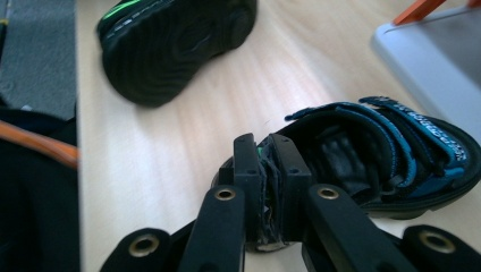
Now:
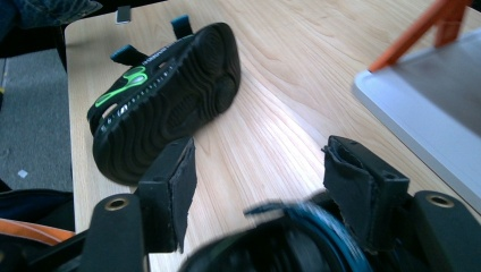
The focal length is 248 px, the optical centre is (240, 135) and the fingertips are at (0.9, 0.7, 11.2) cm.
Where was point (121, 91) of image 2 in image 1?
[133, 3]
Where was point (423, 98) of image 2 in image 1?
[444, 56]
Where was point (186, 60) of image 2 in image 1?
out of view
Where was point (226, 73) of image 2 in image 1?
[243, 3]
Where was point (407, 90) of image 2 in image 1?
[429, 46]
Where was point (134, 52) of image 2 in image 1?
out of view
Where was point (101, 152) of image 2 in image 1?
[109, 58]
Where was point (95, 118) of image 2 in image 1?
[104, 29]
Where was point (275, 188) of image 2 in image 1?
[279, 124]
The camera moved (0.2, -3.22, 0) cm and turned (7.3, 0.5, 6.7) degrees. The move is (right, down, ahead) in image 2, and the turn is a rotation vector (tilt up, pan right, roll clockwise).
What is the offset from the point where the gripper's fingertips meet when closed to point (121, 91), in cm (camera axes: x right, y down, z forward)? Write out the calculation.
Match in image 1: (133, 3)
Lens distortion: small
With the camera's turn undone = (133, 3) rotated by (-7.3, -0.5, -6.7) degrees = (124, 53)
Disparity in y = 53 - 91 = -38 px
Pixels from centre = 53 - 135 = -82 px
Depth = (focal length · move down - pixels from centre · move ahead) / disparity = (248 · (-3.22) - (-82) · 0) / (-38) = (-798.56 - 0) / (-38) = -798.56 / (-38) = 21.0 cm
Right of the camera = (x - centre x) · depth / focal length = (121 - 240) · 21.0 / 248 = -10.1 cm
Down from the camera = (y - centre y) · depth / focal length = (91 - 135) · 21.0 / 248 = -3.7 cm
Offset = (right, down, depth) - fingertips = (-10.1, -3.7, 21.0) - (0.9, 0.7, 11.2) = (-11.0, -4.4, 9.8) cm
Is that point where the fingertips would close? no
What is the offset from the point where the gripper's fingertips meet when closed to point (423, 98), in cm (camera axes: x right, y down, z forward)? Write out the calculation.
Match in image 1: (444, 56)
Lens distortion: small
With the camera's turn undone = (444, 56) rotated by (-7.3, -0.5, -6.7) degrees = (425, 68)
Disparity in y = 68 - 98 = -30 px
Pixels from centre = 68 - 135 = -67 px
Depth = (focal length · move down - pixels from centre · move ahead) / disparity = (248 · (-3.22) - (-67) · 0) / (-30) = (-798.56 - 0) / (-30) = -798.56 / (-30) = 26.6 cm
Right of the camera ≈ 20.0 cm
Down from the camera ≈ -4.1 cm
Offset = (right, down, depth) - fingertips = (20.0, -4.1, 26.6) - (0.9, 0.7, 11.2) = (19.1, -4.8, 15.4) cm
Is that point where the fingertips would close? no
